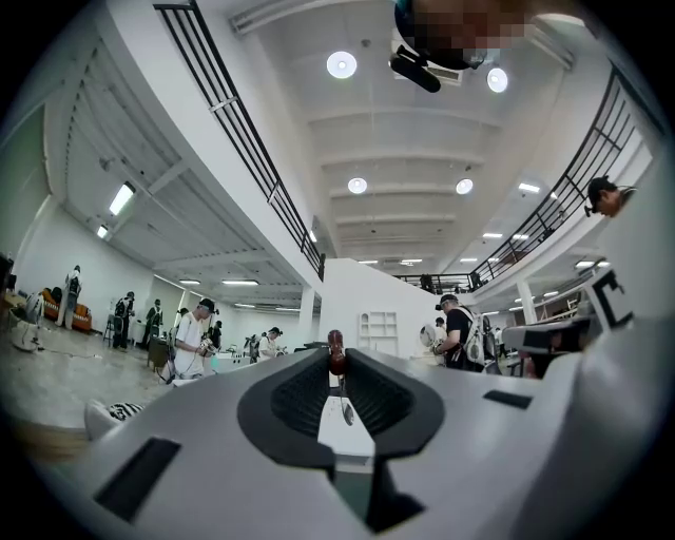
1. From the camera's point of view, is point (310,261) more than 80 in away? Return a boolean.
True
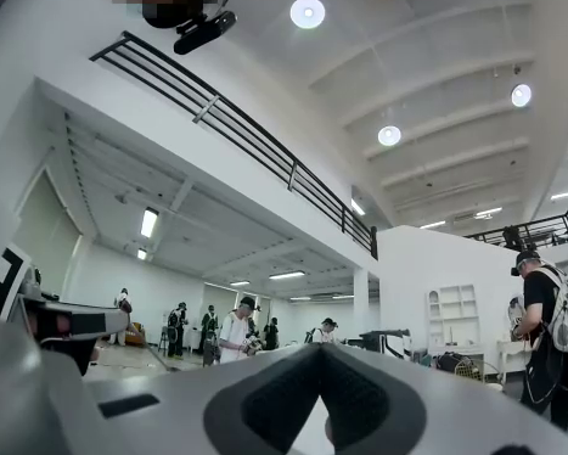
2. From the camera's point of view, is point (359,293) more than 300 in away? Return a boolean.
False
